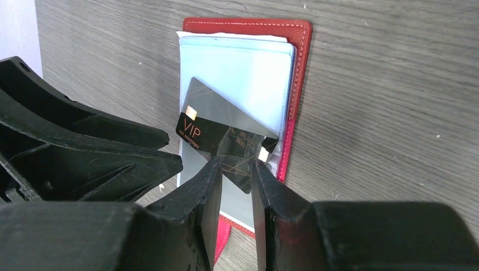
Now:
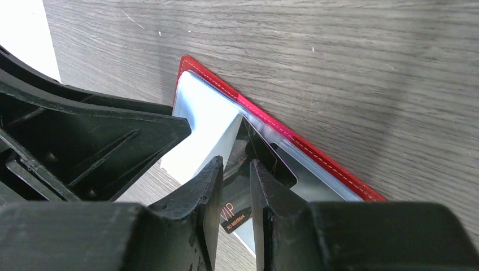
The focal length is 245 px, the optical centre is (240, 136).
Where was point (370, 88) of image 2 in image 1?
[347, 41]
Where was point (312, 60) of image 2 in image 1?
[302, 15]
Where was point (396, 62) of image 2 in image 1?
[369, 19]
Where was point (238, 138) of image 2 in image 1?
moved
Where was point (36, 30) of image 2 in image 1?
out of view
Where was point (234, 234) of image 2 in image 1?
hidden
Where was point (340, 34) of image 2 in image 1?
out of view
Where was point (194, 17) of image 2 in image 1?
out of view
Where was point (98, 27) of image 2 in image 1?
out of view
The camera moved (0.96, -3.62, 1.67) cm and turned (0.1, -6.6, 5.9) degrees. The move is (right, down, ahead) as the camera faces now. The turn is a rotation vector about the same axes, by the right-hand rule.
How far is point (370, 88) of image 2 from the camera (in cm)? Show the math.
Same point in image 1: (347, 41)
Lens distortion: small
With the camera's turn undone = (347, 41) rotated by (-0.1, 6.6, -5.9) degrees = (371, 23)
Parallax in y = 23 - 88 = -65 px
Pixels from centre = 23 - 136 = -113 px
Depth = (focal length · move down - pixels from centre · move ahead) / parallax = (245 · (-3.62) - (-113) · 1.67) / (-65) = (-886.9 - (-188.71)) / (-65) = -698.19 / (-65) = 10.7 cm
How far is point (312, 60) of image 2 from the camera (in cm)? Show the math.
Same point in image 1: (302, 15)
Lens distortion: small
With the camera's turn undone = (302, 15) rotated by (-0.1, 6.6, -5.9) degrees = (320, 4)
Parallax in y = 4 - 60 = -56 px
Pixels from centre = 4 - 136 = -132 px
Depth = (focal length · move down - pixels from centre · move ahead) / parallax = (245 · (-3.62) - (-132) · 1.67) / (-56) = (-886.9 - (-220.44)) / (-56) = -666.46 / (-56) = 11.9 cm
